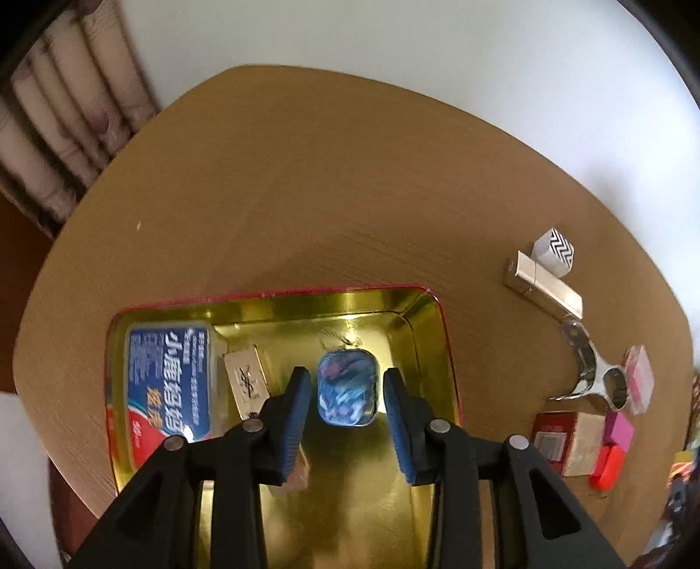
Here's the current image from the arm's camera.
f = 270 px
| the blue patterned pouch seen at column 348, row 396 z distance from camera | 11.1cm |
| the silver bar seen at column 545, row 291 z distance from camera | 17.6cm |
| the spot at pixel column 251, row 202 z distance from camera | 20.4cm |
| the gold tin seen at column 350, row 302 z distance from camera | 15.4cm |
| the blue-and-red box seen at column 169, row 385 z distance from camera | 11.6cm |
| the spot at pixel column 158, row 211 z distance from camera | 19.9cm |
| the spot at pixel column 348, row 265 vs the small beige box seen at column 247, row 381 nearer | The small beige box seen at column 247, row 381 |
